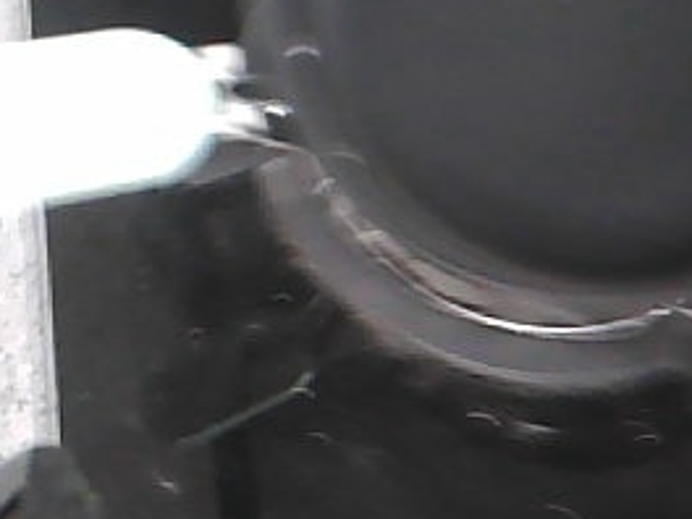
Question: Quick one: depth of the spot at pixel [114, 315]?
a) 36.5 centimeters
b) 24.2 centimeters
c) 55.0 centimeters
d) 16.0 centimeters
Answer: a) 36.5 centimeters

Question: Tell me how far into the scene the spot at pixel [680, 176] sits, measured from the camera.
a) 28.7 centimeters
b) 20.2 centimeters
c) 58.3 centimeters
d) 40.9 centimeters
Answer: a) 28.7 centimeters

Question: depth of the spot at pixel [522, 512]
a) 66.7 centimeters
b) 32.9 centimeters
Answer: b) 32.9 centimeters

